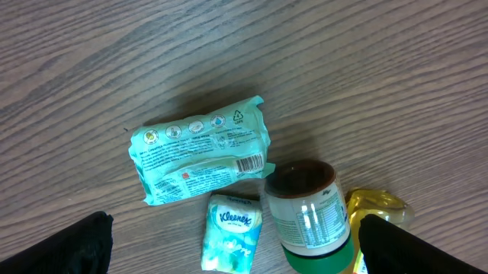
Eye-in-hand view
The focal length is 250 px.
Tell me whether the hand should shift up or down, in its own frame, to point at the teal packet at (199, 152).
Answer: To aim directly at the teal packet at (199, 152), the end effector must shift, in its own frame, down.
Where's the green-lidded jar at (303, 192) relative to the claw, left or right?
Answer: For the green-lidded jar at (303, 192), it's right.
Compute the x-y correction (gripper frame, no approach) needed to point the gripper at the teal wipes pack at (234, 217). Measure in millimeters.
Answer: It's 8mm left and 94mm down in the gripper's frame.
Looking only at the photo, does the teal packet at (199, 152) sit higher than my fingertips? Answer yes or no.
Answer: Yes.
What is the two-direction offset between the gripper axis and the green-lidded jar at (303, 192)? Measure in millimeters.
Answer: Move 48mm right and 51mm down.
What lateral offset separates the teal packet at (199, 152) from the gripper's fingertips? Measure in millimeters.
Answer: It's 38mm left.
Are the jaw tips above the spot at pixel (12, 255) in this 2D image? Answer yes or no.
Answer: Yes.
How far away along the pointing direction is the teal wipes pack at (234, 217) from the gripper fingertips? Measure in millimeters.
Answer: Around 107mm forward.
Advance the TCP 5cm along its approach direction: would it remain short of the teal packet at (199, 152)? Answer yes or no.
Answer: yes
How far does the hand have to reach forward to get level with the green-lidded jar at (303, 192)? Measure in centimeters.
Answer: Roughly 8.7cm ahead of the tips.
